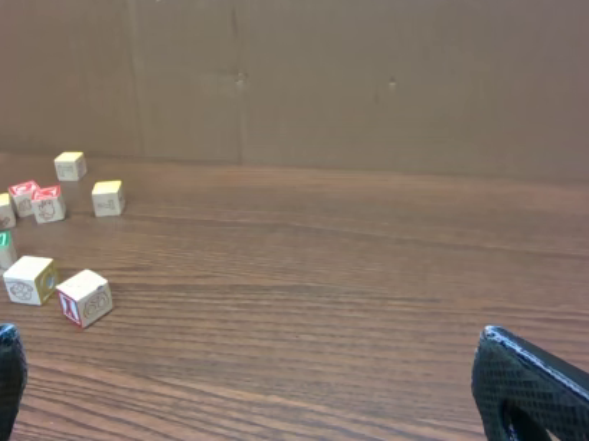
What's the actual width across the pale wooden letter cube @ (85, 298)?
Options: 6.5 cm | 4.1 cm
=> 4.1 cm
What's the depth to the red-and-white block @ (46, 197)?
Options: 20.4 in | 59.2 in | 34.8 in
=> 20.4 in
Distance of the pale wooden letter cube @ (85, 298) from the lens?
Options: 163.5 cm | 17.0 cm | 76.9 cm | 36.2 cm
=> 36.2 cm
